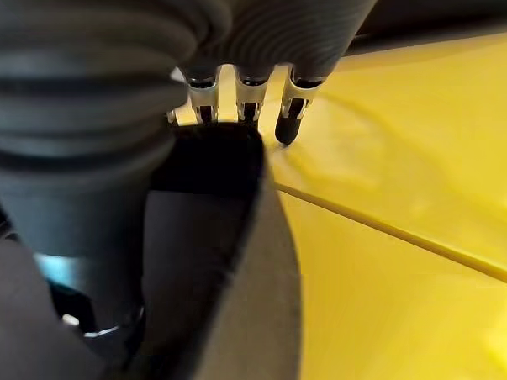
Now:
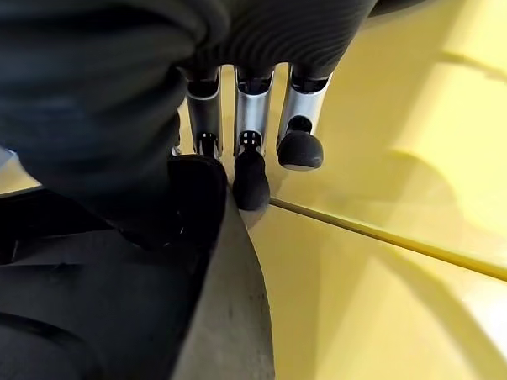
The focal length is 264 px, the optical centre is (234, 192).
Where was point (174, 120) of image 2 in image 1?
on the gripper
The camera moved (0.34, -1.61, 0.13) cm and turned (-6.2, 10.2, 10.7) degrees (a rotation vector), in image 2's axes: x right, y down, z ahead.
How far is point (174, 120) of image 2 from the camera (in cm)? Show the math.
Same point in image 1: it moves with the camera, so can't triangulate
Depth ~ 6.7 cm
